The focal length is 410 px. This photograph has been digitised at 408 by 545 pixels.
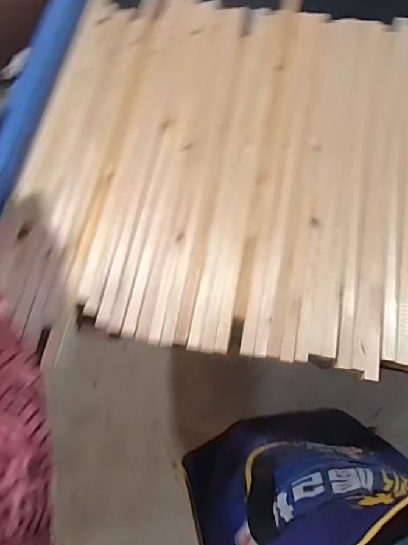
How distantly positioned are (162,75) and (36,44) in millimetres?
171

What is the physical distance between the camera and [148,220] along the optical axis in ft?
1.656

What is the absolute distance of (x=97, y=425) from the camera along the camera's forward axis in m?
1.334

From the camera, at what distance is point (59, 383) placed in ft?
4.340

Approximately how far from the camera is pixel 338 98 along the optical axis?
1.721 ft

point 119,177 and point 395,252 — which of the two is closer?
point 395,252

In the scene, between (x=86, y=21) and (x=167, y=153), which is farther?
(x=86, y=21)

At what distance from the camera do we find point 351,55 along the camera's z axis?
54.1cm

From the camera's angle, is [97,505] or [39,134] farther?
[97,505]

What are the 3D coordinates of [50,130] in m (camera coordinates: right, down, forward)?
(-0.199, -0.191, 0.556)

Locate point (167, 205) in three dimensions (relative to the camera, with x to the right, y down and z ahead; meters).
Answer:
(-0.043, -0.086, 0.506)

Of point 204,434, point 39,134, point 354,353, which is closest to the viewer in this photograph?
point 354,353

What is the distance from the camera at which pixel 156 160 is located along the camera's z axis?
0.524m

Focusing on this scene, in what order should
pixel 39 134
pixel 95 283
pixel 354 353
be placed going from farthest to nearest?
pixel 39 134, pixel 95 283, pixel 354 353

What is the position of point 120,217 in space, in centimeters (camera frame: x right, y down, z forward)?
(-9.9, -7.0, 50.8)

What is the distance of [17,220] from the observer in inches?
20.57

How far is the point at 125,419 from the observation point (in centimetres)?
135.3

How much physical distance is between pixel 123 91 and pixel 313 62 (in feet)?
0.879

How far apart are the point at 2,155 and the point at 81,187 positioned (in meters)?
0.105

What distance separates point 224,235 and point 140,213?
10.7 centimetres

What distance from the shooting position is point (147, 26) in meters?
0.588

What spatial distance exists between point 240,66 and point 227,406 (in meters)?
0.990

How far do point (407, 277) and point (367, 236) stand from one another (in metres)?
0.065
